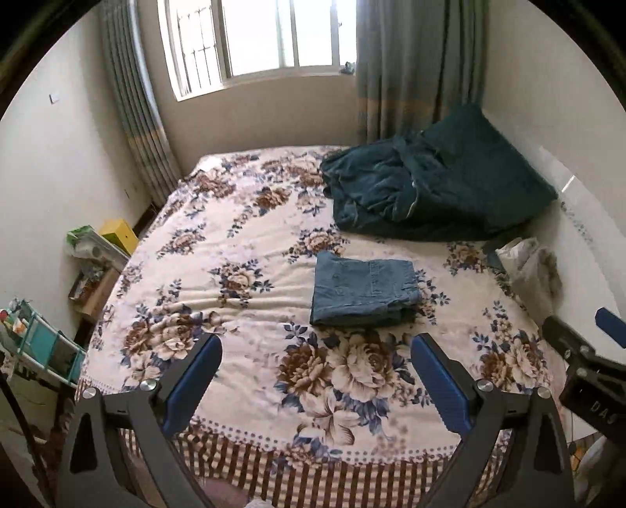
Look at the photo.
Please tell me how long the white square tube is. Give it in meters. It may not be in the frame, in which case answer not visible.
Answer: not visible
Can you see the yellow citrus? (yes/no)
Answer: no
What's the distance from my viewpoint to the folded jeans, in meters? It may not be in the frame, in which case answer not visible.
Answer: Roughly 0.636m.
